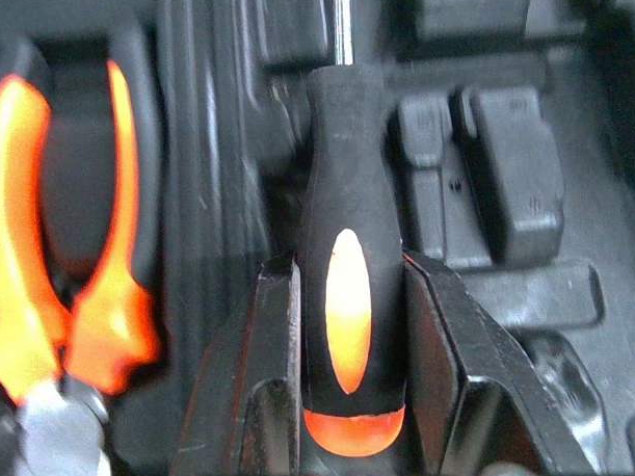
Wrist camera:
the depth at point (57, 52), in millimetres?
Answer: 122
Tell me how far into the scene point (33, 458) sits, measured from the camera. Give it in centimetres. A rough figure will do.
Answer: 9
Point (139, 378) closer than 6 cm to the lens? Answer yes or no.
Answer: no
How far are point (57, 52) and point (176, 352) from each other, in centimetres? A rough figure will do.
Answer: 10
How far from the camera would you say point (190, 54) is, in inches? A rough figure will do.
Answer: 5
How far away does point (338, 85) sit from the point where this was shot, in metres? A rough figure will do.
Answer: 0.09
